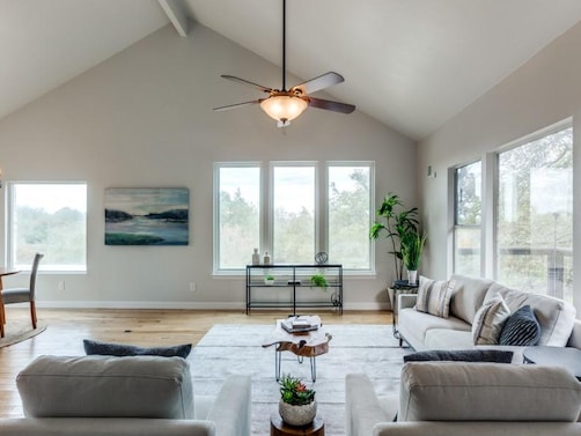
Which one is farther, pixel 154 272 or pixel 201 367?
pixel 154 272

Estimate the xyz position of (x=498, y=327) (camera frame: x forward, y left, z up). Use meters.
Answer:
(2.46, -1.40, -0.74)

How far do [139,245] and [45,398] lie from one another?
16.3 feet

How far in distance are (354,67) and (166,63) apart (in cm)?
317

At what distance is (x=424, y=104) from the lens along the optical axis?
4573mm

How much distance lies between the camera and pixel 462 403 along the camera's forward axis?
115 centimetres

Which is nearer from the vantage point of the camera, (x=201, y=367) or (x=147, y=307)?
(x=201, y=367)

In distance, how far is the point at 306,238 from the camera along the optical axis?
19.5ft

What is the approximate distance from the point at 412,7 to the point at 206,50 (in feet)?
12.4

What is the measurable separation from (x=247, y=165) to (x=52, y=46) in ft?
10.1

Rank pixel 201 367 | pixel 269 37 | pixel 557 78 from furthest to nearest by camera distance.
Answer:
pixel 269 37 → pixel 201 367 → pixel 557 78

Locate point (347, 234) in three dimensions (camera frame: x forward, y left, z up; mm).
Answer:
(5925, -922, -262)

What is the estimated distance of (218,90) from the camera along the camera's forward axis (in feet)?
19.3

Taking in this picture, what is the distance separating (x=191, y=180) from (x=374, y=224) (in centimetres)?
296

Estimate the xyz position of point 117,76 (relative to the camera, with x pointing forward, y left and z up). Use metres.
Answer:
(5.97, 2.74, 2.24)

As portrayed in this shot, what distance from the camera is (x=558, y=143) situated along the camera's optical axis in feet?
9.48

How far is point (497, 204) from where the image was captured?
381cm

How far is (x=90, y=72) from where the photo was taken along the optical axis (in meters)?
5.98

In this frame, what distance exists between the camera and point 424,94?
4325 millimetres

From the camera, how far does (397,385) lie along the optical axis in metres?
3.07

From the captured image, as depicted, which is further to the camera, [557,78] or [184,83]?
[184,83]

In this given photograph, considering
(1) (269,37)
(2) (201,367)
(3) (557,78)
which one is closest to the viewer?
(3) (557,78)

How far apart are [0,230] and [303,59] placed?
5485 millimetres
